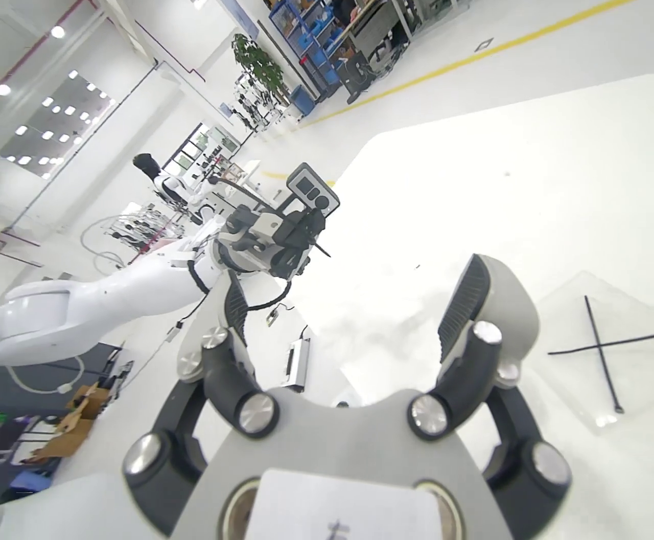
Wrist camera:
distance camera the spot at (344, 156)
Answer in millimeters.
2739 mm.

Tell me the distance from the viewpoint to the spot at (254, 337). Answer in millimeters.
1843 mm.

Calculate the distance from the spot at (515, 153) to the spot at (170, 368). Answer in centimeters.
329.0 cm.

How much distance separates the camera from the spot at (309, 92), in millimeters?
4698 mm.

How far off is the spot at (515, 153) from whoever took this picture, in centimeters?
37.2 cm.

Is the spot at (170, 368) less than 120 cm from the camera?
Nope.

